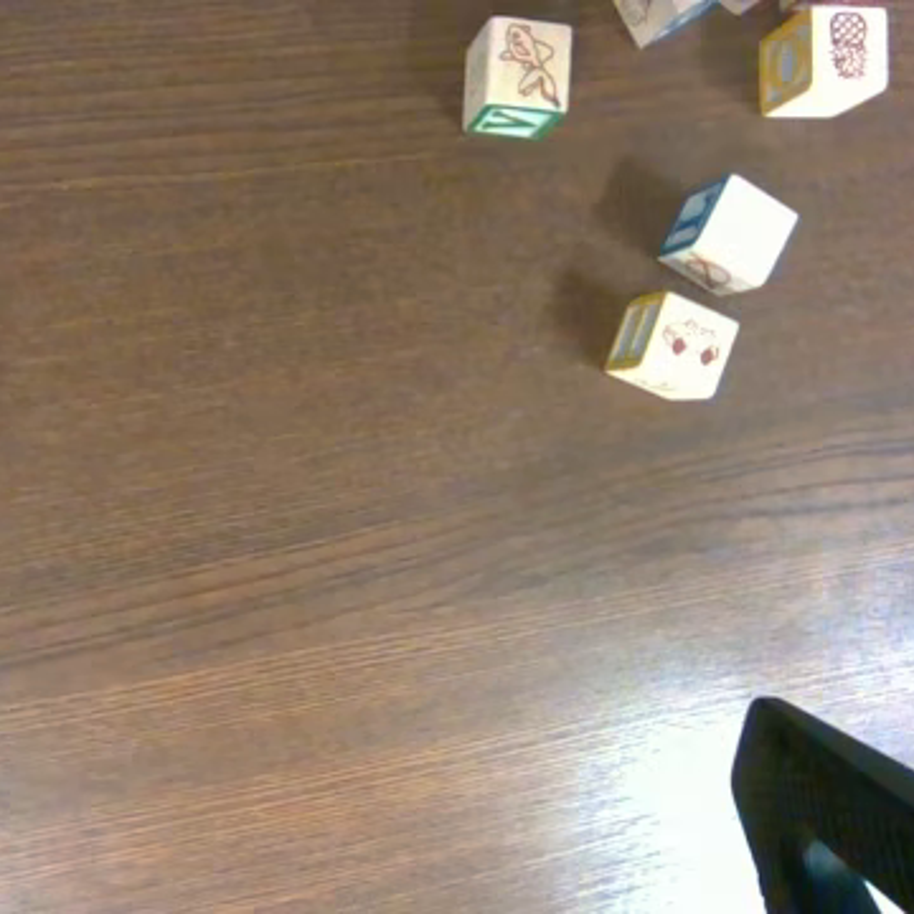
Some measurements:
The breadth of the cube at (676, 333) is about 3.9 cm.
